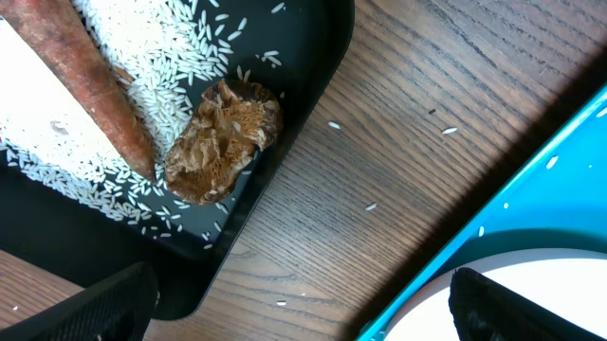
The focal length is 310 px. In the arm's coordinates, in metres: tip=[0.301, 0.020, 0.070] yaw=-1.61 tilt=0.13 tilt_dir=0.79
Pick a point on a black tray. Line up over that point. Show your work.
Black tray: pixel (60, 235)
Spot straight below the gripper: (316, 181)
Error right in the picture ≈ -0.144 m
Error up in the picture ≈ -0.031 m
Picture right, in the arm's axes = (cos(yaw), sin(yaw)) = (cos(-1.61), sin(-1.61)) = (-0.039, -0.999)
Picture up, in the arm's axes = (-sin(yaw), cos(yaw)) = (0.999, -0.039)
Move = error right × picture right + error up × picture up = -0.144 × (-0.039, -0.999) + (-0.031) × (0.999, -0.039) = (-0.025, 0.145) m
New position = tip + move = (0.301, 0.020) + (-0.025, 0.145) = (0.276, 0.165) m
Length of the move = √((-0.025)² + 0.145²) = 0.147 m
Lined up before the move (within 0.02 m)? 0.147 ≥ 0.02, so no
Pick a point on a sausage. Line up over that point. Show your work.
Sausage: pixel (45, 22)
Spot straight below the gripper: (316, 181)
Error right in the picture ≈ -0.113 m
Error up in the picture ≈ 0.078 m
Picture right, in the arm's axes = (cos(yaw), sin(yaw)) = (cos(-1.61), sin(-1.61)) = (-0.039, -0.999)
Picture up, in the arm's axes = (-sin(yaw), cos(yaw)) = (0.999, -0.039)
Move = error right × picture right + error up × picture up = -0.113 × (-0.039, -0.999) + 0.078 × (0.999, -0.039) = (0.082, 0.110) m
New position = tip + move = (0.301, 0.020) + (0.082, 0.110) = (0.383, 0.130) m
Length of the move = √(0.082² + 0.110²) = 0.137 m
Lined up before the move (within 0.02 m)? 0.137 ≥ 0.02, so no
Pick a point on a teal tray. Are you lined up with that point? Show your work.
Teal tray: pixel (544, 212)
Spot straight below the gripper: (316, 181)
Error right in the picture ≈ 0.118 m
Error up in the picture ≈ -0.009 m
Picture right, in the arm's axes = (cos(yaw), sin(yaw)) = (cos(-1.61), sin(-1.61)) = (-0.039, -0.999)
Picture up, in the arm's axes = (-sin(yaw), cos(yaw)) = (0.999, -0.039)
Move = error right × picture right + error up × picture up = 0.118 × (-0.039, -0.999) + (-0.009) × (0.999, -0.039) = (-0.014, -0.118) m
New position = tip + move = (0.301, 0.020) + (-0.014, -0.118) = (0.287, -0.098) m
Length of the move = √((-0.014)² + (-0.118)²) = 0.119 m
Lined up (within 0.02 m)? 0.119 ≥ 0.02, so no
